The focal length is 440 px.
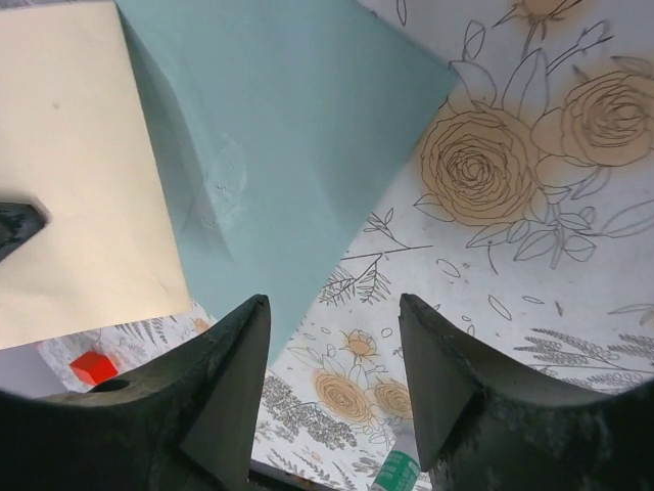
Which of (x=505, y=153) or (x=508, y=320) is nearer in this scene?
(x=505, y=153)

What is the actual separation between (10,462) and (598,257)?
15.3 centimetres

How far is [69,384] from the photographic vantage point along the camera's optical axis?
680mm

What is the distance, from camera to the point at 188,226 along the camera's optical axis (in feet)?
0.855

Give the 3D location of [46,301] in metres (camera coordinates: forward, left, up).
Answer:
(0.210, 0.133, -0.026)

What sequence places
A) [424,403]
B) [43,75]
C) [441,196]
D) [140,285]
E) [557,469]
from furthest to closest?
[140,285], [43,75], [441,196], [424,403], [557,469]

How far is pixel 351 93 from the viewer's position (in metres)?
0.158

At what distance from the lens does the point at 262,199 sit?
0.213 meters

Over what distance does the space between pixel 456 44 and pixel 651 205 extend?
7.3cm

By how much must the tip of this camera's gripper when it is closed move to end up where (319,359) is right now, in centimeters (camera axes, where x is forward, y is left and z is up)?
(10.8, 0.7, -4.6)

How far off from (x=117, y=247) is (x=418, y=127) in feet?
0.481

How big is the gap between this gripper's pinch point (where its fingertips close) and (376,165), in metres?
0.056

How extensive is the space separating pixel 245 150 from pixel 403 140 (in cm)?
7.9

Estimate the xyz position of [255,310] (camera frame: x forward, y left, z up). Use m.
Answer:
(0.126, 0.020, -0.018)

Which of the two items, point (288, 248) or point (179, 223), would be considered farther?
point (179, 223)

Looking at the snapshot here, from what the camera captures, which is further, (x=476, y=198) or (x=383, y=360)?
(x=383, y=360)

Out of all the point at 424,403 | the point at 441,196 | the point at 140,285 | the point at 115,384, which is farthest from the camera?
the point at 140,285

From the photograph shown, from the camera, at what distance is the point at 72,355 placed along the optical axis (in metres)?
0.580

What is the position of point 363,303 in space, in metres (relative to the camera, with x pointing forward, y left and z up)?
(0.212, -0.018, -0.028)

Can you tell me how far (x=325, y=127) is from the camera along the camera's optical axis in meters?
0.171

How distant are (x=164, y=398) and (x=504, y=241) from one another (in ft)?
0.415

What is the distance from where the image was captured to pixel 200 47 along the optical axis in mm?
186

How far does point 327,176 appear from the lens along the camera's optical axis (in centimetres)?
18.4

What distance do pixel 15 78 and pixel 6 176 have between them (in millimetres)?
41

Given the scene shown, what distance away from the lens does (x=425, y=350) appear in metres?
0.104

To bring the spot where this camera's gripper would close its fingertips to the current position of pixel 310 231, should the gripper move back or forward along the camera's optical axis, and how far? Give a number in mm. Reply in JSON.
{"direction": "forward", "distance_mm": 58}

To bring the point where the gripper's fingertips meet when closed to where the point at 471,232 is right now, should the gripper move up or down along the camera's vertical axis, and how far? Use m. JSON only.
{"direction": "up", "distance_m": 0.025}
